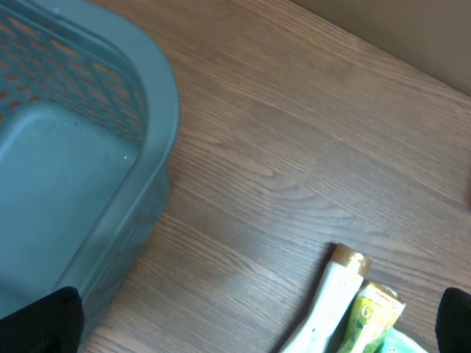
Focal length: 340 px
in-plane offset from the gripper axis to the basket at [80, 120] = 22.7 cm left, 4.2 cm down.
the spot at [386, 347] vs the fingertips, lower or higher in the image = Lower.
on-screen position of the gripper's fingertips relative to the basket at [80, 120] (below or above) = Below.
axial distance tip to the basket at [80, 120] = 36.3 cm.
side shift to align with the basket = 22.7 cm left.
